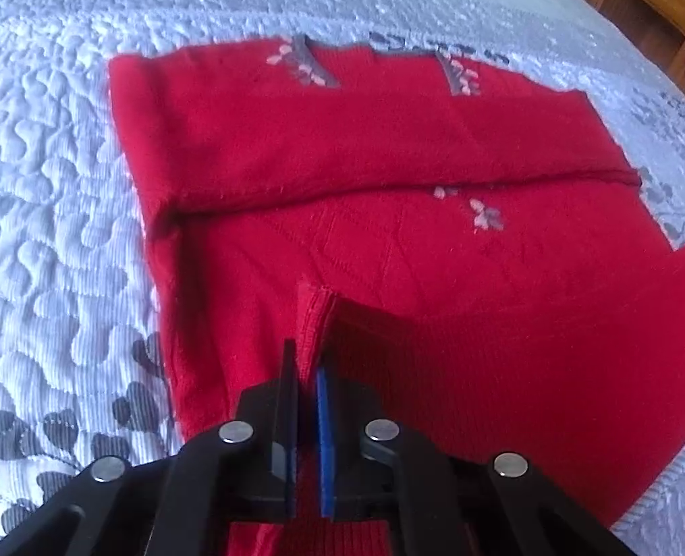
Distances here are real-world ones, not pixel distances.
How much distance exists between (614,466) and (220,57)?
0.381 m

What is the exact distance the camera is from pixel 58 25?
268mm

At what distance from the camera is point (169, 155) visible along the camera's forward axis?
20.5 centimetres

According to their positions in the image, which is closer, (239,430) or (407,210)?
(239,430)

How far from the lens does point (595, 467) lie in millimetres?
162

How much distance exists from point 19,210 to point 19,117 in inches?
3.45

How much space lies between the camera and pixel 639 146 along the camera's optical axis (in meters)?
0.401

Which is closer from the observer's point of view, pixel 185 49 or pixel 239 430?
pixel 239 430

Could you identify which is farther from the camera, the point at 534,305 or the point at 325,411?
the point at 534,305

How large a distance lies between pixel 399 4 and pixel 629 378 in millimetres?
492

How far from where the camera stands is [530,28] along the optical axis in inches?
20.70

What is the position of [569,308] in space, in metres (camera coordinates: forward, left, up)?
(0.230, -0.140, -0.021)

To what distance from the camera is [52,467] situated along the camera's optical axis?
0.388ft

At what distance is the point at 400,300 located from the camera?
204 millimetres

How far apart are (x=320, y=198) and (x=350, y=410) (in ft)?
0.519

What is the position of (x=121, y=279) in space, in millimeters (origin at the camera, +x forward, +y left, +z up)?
(177, 103, -2)

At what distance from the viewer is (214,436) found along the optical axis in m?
0.076

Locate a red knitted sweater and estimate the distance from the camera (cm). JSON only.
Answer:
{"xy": [374, 162], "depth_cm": 24.7}
